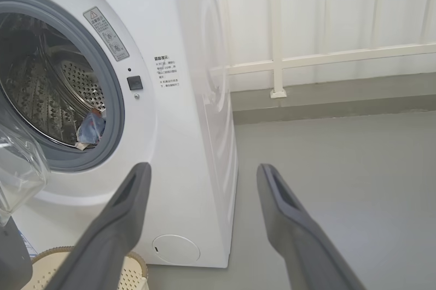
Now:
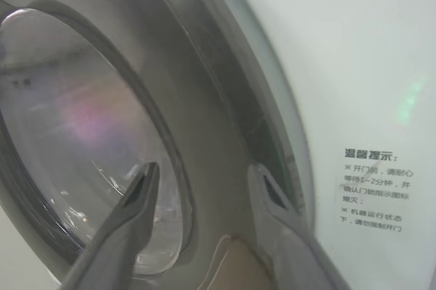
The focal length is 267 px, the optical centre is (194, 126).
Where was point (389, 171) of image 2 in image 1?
[168, 62]
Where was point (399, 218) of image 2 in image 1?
[177, 80]
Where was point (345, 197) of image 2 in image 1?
[159, 77]
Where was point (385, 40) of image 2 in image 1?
[155, 18]
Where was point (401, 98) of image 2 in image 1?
[164, 36]
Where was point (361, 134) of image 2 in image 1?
[157, 51]
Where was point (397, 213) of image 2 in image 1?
[176, 78]
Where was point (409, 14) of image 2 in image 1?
[158, 10]
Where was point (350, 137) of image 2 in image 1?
[154, 52]
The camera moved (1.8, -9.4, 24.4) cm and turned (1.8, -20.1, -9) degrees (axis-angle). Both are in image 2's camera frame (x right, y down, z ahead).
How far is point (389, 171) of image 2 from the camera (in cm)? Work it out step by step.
Match in image 1: (168, 62)
Lens distortion: small
With the camera's turn undone = (168, 62) rotated by (-1.8, 20.1, 9) degrees = (273, 73)
Shift in x = 273 - 389 = -116 px
Pixels from centre = 273 - 194 = 79 px
Depth = (focal length · move right - pixels from centre · move ahead) / shift = (267 · 1.8 - 79 · 24.4) / (-116) = (480.6 - 1927.6) / (-116) = -1447 / (-116) = 12.5 cm
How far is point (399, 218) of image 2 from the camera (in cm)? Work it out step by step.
Match in image 1: (177, 80)
Lens distortion: too large to triangulate
Depth by eye ≈ 12.7 cm
